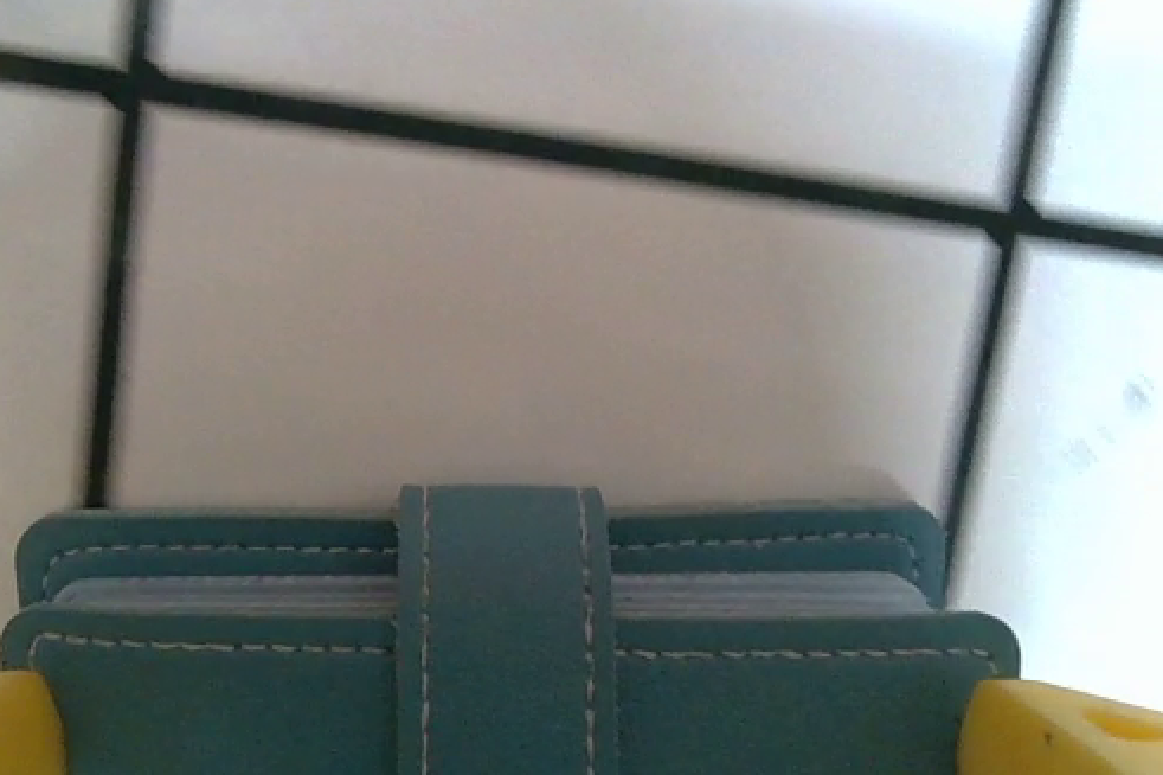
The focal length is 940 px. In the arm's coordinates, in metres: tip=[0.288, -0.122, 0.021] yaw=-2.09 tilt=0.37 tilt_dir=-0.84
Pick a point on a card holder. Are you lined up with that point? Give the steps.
Card holder: at (500, 759)
Spot straight below the gripper: (509, 723)
Gap right in the image ≈ -0.002 m
Gap up in the image ≈ 0.004 m
Image right, in the arm's axes = (cos(yaw), sin(yaw)) = (cos(-2.09), sin(-2.09)) = (-0.496, -0.868)
Image up, in the arm's axes = (-sin(yaw), cos(yaw)) = (0.868, -0.496)
Move = gap right · image right + gap up · image up = -0.002 · (-0.496, -0.868) + 0.004 · (0.868, -0.496) = (0.004, 0.000) m
New position = tip + move = (0.288, -0.122) + (0.004, 0.000) = (0.292, -0.122) m
Length of the move = √(0.004² + 0.000²) = 0.004 m
Lined up (within 0.02 m)? 0.004 < 0.02, so yes
